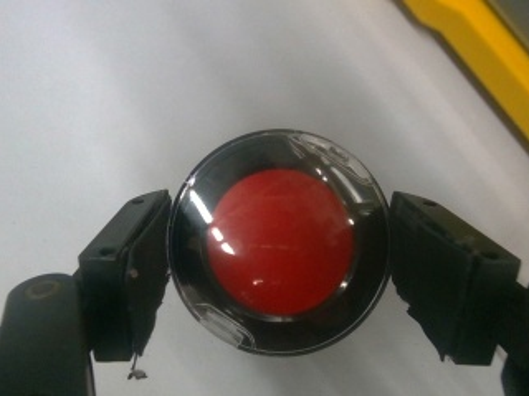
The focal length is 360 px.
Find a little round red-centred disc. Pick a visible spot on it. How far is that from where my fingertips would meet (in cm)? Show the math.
Where the fingertips would meet: at (271, 218), depth ≈ 11.2 cm
Little round red-centred disc: at (280, 248), depth ≈ 8.2 cm
Ahead = object depth - fingertip depth = 8.2 - 11.2 = -3.0 cm
Right of the fingertips ≈ 0.0 cm
Down from the fingertips ≈ 0.5 cm
Distance = sqrt(ahead^2 + right^2 + down^2) = sqrt((-3.0)^2 + 0.0^2 + 0.5^2) = 3.0 cm
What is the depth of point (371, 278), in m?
0.087
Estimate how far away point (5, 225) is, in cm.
14.6
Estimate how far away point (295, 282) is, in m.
0.082
